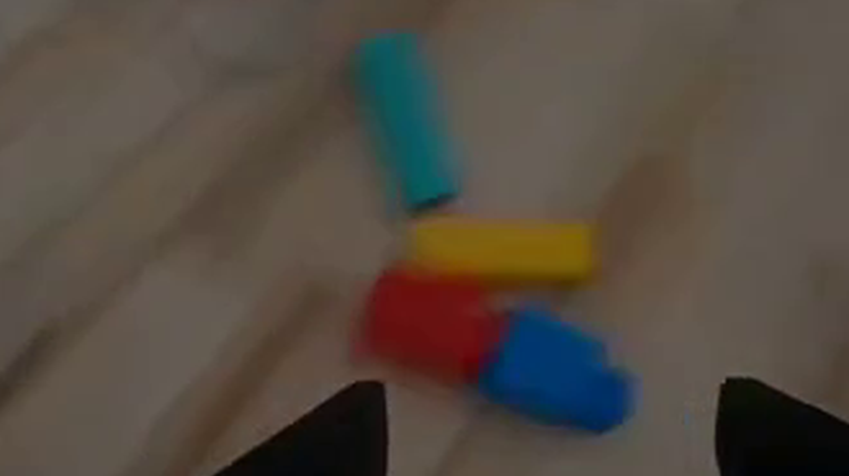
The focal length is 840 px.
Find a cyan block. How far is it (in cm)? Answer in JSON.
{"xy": [405, 114], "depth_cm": 34.5}
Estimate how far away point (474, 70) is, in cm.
37.6
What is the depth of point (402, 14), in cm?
37.4
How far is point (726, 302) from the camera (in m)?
0.376
